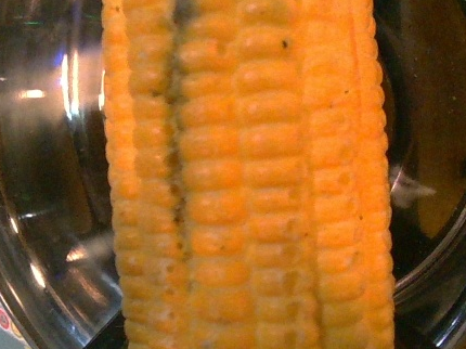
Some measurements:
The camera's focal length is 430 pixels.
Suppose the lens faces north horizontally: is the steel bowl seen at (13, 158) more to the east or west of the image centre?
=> West
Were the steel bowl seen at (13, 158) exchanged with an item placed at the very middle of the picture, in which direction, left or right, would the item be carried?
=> Left
